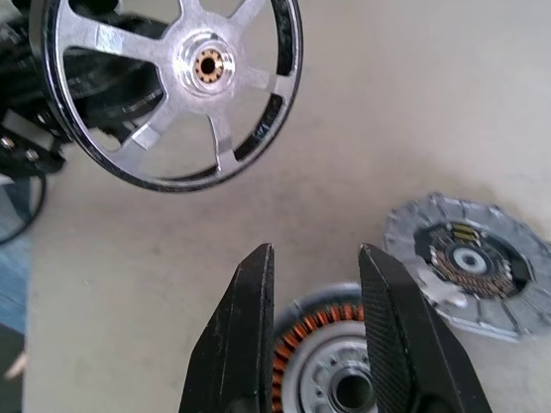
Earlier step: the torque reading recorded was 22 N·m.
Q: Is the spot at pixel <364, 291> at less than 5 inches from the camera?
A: Yes.
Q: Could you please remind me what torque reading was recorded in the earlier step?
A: The torque reading recorded earlier was 22 N·m.
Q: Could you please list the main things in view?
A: Spoked wheel, copper-coloured coil ring, grey disc, black gripper jaws
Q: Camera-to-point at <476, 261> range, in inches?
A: ~7.4 inches.
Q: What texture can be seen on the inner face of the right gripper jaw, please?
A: A fine, ridged texture
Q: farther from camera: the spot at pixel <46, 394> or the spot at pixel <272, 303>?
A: The spot at pixel <46, 394>.
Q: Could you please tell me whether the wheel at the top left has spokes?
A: Yes, the wheel at the top left has spokes.
